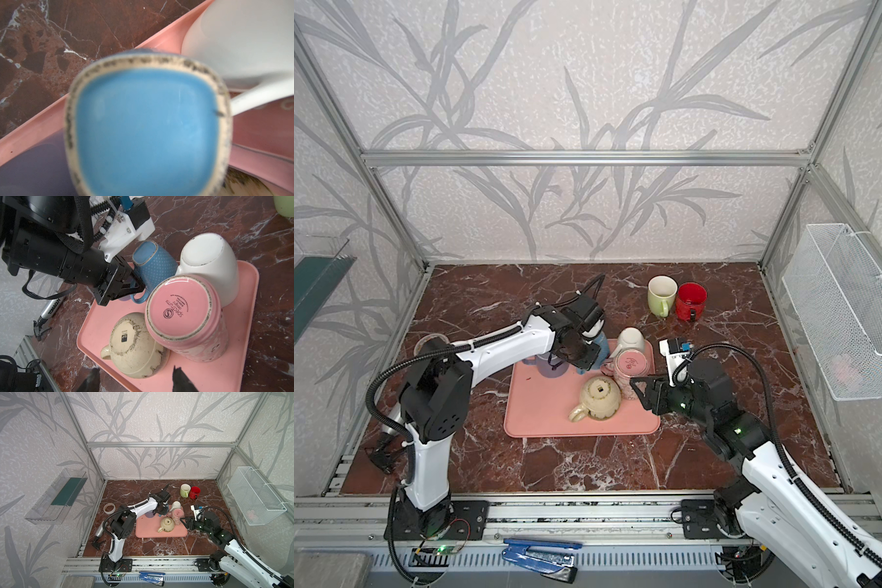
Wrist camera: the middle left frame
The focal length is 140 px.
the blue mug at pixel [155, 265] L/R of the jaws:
right
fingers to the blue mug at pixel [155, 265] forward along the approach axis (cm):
17.0
